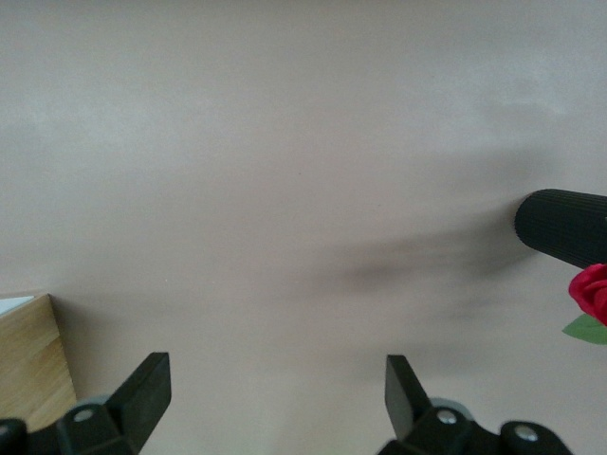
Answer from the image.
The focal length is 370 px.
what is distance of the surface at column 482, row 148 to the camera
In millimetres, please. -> 549 millimetres.
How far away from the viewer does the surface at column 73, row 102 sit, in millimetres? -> 532 millimetres.
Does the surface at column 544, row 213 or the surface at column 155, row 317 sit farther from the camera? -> The surface at column 155, row 317.
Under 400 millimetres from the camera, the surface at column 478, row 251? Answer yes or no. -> No.
